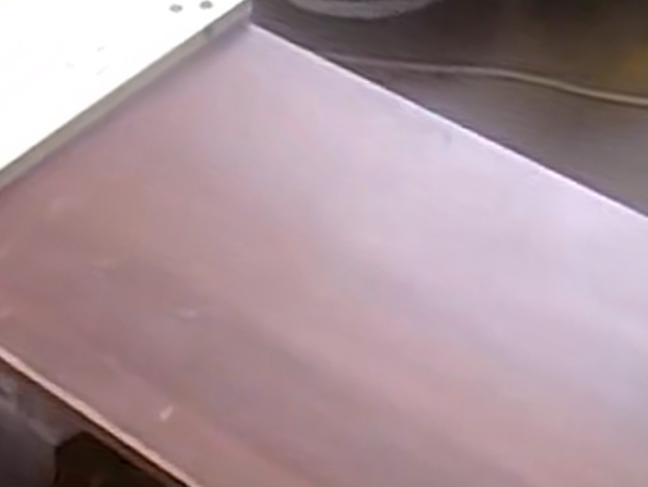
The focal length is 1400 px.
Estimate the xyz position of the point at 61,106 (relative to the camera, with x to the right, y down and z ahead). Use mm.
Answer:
(-199, -105, 1093)

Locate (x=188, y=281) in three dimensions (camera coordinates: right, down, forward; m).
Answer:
(-0.088, 0.025, 0.935)

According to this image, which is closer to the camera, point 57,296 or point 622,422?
point 622,422

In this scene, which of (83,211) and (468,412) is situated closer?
(468,412)

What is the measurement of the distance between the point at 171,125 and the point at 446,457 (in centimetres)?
38.8

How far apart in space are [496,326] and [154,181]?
284 mm

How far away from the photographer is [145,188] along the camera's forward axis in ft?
3.334

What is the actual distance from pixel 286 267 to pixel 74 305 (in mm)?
140

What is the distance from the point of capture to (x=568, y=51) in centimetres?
259.8

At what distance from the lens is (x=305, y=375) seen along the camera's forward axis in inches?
34.43

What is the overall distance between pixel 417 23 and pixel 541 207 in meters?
1.722

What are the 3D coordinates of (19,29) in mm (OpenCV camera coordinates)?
(-237, -168, 1129)

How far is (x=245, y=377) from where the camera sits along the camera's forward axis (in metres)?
0.879

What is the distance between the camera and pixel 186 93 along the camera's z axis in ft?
3.659

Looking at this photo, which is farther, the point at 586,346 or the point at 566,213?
the point at 566,213

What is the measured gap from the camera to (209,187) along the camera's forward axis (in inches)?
40.17

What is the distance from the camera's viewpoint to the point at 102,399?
0.867 metres

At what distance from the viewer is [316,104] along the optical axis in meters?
1.091

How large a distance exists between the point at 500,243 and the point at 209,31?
334 millimetres

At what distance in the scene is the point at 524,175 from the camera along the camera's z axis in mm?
998

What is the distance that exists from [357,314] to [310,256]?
0.072m
